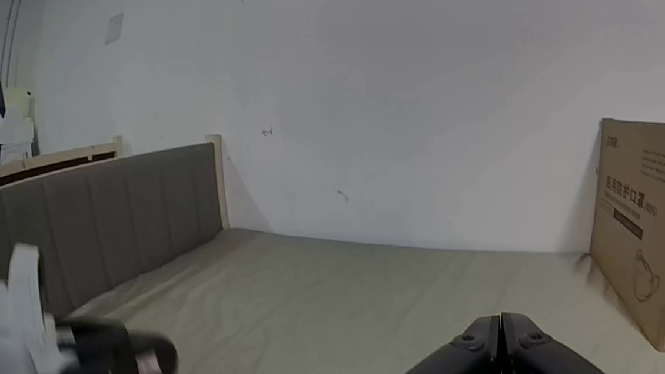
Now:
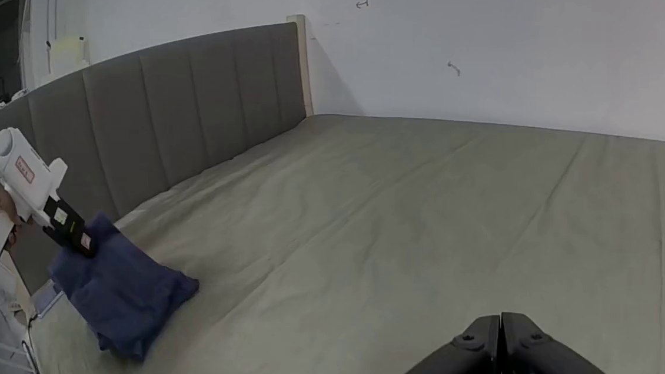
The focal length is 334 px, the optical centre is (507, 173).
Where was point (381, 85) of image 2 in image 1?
[284, 205]
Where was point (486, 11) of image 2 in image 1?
[368, 145]
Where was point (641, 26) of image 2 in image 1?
[501, 153]
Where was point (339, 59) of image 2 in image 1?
[250, 179]
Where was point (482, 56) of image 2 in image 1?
[366, 184]
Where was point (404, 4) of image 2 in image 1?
[301, 136]
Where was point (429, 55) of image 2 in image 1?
[323, 182]
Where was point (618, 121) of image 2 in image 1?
[487, 236]
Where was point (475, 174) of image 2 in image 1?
[349, 296]
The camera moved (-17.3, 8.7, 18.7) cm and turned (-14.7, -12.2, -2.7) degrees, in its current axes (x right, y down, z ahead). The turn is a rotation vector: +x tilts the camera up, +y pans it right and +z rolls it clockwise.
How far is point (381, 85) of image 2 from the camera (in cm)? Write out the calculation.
In image 1: (284, 205)
Lens distortion: too large to triangulate
Estimated depth ≈ 108.8 cm
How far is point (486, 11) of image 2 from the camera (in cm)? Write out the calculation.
In image 1: (368, 145)
Lens distortion: too large to triangulate
Estimated depth ≈ 94.5 cm
